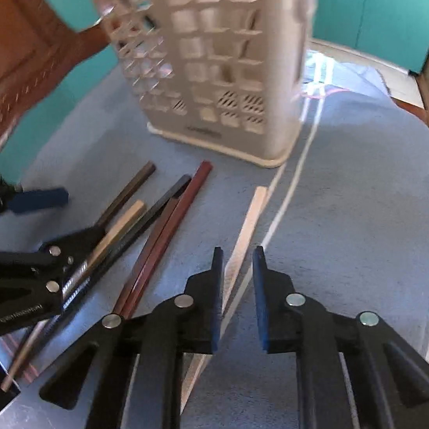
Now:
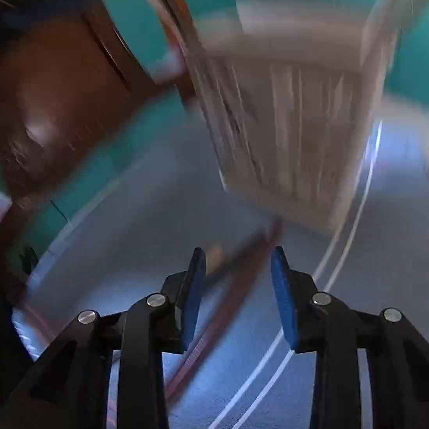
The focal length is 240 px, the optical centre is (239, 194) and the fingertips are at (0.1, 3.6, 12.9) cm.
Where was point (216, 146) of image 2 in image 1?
[137, 96]
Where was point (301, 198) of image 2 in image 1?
[228, 131]
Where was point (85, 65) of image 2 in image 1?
[12, 30]
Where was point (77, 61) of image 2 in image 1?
[4, 27]
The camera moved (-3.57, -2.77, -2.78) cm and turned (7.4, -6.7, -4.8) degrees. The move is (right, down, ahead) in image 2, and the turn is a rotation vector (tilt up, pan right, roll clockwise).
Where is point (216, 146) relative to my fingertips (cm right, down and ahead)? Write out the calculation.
Match in image 1: (137, 96)
Lens distortion: too large to triangulate
Depth ≈ 20.6 cm
Right of the camera = (x − centre x) × depth / focal length = (216 − 239) × 20.6 / 240 = -2.0 cm
Down from the camera = (y − centre y) × depth / focal length = (146 − 194) × 20.6 / 240 = -4.1 cm
From the fingertips = (right, down, depth) − fingertips = (-2.0, -4.1, 20.6) − (0.1, 3.6, 12.9) = (-2.1, -7.7, 7.7) cm
Between the fingers? no
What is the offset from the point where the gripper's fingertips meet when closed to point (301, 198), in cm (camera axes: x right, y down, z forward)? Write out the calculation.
Match in image 1: (228, 131)
Lens distortion: small
With the camera's turn undone = (228, 131) rotated by (-7.4, 6.7, 4.8) degrees = (260, 164)
Parallax in x = 260 − 301 = -41 px
Pixels from centre = 260 − 239 = 21 px
Depth = (focal length × move right − pixels from centre × move ahead) / parallax = (240 × (-3.57) − 21 × (-2.78)) / (-41) = (-856.8 − (-58.38)) / (-41) = -798.42 / (-41) = 19.5 cm
Right of the camera ≈ 5.2 cm
Down from the camera ≈ 0.3 cm
From the fingertips = (right, down, depth) − fingertips = (5.2, 0.3, 19.5) − (0.1, 3.6, 12.9) = (5.1, -3.3, 6.6) cm
Between the fingers? no
